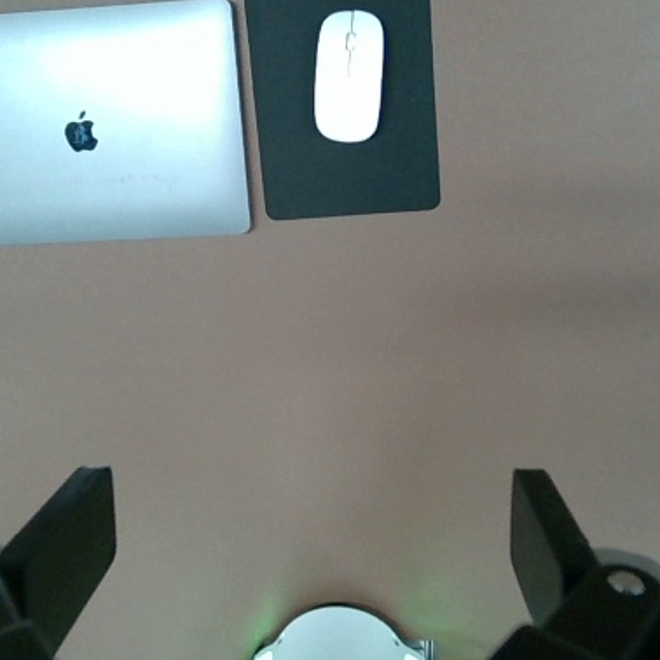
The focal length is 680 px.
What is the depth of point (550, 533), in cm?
12.1
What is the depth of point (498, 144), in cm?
61.8
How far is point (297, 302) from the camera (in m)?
0.657
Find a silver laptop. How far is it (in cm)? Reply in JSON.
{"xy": [79, 123], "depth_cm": 62.1}
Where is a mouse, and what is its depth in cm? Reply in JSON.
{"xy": [351, 39], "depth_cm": 58.8}
